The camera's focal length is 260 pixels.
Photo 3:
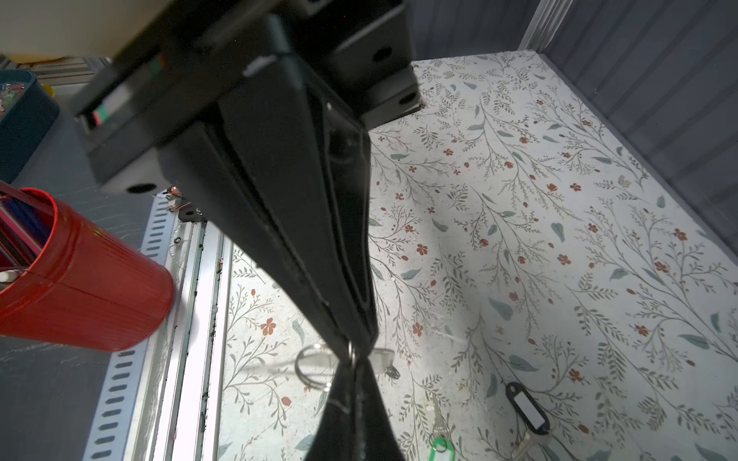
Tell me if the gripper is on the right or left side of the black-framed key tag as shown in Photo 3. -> Left.
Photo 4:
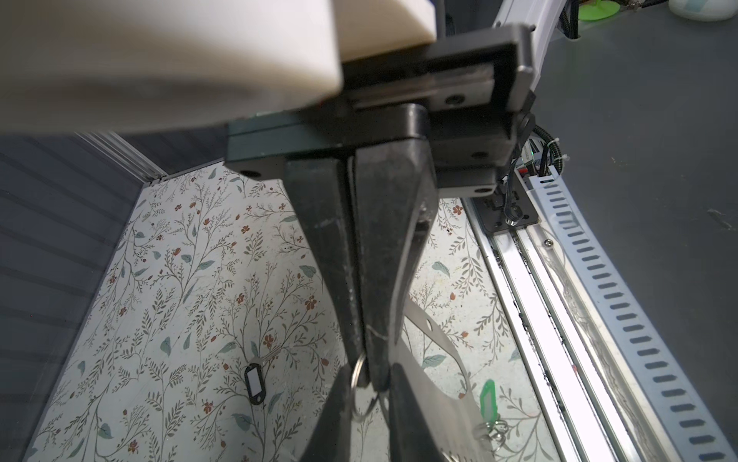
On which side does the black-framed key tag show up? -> Left.
